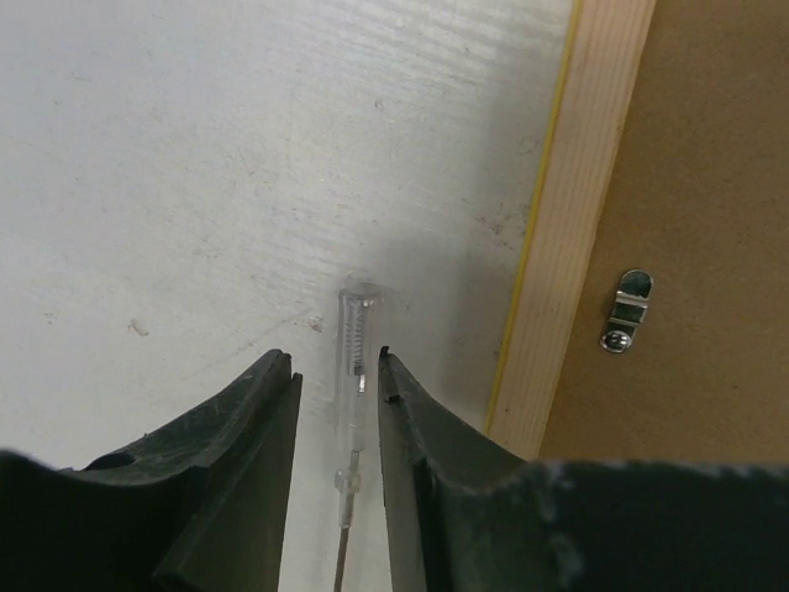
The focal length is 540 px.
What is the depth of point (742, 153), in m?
0.127
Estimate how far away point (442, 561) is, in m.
0.056
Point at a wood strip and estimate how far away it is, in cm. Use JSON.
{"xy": [610, 30], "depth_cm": 12.8}
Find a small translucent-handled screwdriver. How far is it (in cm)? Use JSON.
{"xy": [359, 298], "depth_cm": 16.8}
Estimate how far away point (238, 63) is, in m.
0.157
